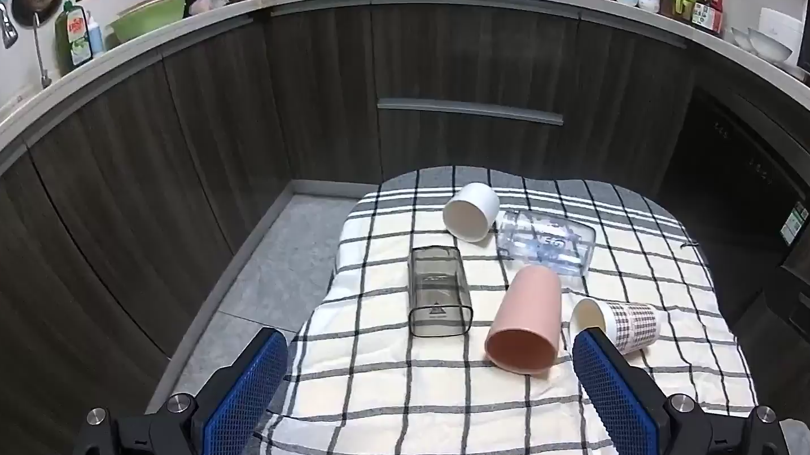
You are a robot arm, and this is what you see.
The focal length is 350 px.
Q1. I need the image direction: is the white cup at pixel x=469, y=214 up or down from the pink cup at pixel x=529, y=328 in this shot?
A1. up

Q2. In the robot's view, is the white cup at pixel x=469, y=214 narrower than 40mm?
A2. No

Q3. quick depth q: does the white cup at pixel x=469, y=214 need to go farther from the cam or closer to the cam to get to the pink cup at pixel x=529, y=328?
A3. closer

